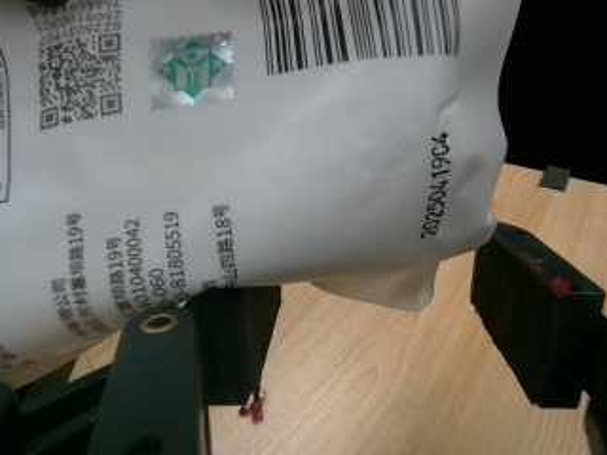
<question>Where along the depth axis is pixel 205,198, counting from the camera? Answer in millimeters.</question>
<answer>76</answer>
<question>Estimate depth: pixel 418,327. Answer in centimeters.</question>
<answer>21.5</answer>
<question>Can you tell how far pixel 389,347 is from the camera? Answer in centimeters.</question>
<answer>20.4</answer>
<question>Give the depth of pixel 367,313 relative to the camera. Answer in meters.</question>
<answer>0.225</answer>
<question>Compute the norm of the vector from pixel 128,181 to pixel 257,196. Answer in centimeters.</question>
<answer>2.4</answer>
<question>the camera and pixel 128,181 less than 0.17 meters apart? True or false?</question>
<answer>true</answer>
